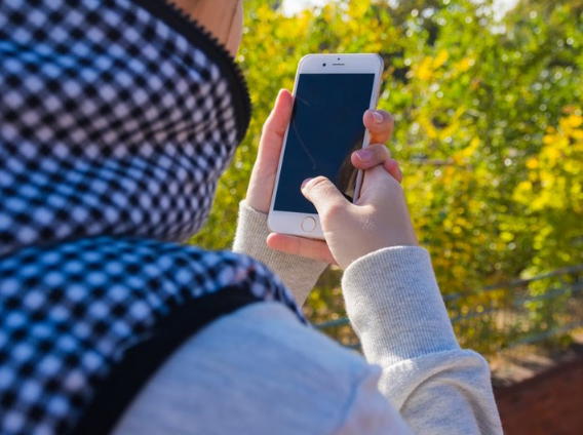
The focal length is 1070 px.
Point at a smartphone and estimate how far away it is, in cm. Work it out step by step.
Pixel: (323, 135)
Opposite edges: (288, 232), (352, 55)
Size in the image = sqrt((352 - 288)^2 + (232 - 55)^2) = 188 px
Actual size: about 14.2 cm
Distance from the camera = focal length * actual size / size in the image = 1070 * 14.2 / 188 = 80.8 cm
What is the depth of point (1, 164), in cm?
47.9
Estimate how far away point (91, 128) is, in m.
0.491
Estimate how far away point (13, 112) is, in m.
0.481
